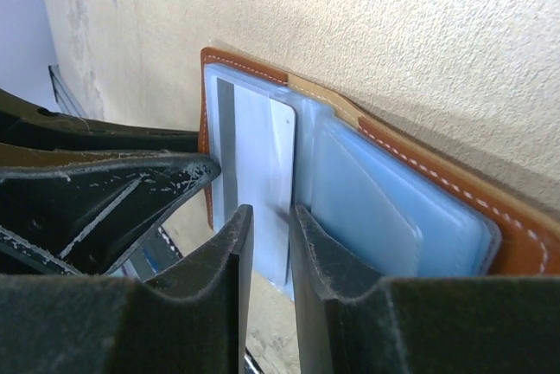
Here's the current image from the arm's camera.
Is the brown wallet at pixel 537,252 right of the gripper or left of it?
right

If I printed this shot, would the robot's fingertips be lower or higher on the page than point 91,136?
lower

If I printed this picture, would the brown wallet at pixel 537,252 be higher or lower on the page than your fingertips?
lower

